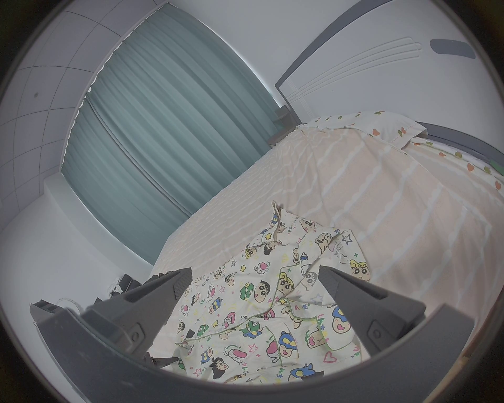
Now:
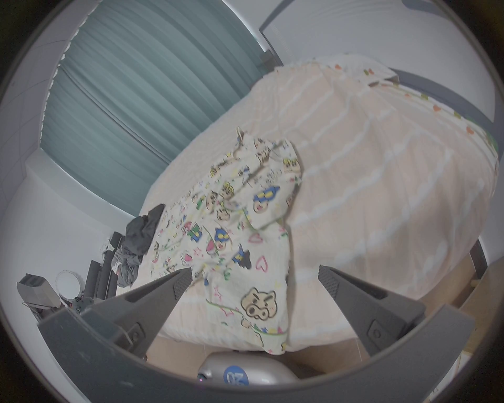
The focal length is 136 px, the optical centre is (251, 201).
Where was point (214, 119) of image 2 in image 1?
[235, 175]
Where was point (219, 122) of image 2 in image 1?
[241, 180]
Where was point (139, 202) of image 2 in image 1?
[154, 250]
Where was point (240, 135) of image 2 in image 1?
[277, 210]
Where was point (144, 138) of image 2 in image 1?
[165, 188]
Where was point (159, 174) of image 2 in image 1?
[177, 224]
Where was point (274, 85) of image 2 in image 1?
[307, 152]
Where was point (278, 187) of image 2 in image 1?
hidden
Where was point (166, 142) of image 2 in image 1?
[186, 194]
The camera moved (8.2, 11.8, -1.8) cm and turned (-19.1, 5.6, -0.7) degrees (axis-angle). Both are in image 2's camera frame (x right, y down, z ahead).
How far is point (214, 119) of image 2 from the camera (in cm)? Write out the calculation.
In image 1: (235, 175)
Lens distortion: too large to triangulate
Depth ≈ 141.4 cm
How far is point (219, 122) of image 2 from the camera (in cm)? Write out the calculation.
In image 1: (241, 180)
Lens distortion: too large to triangulate
Depth ≈ 100.0 cm
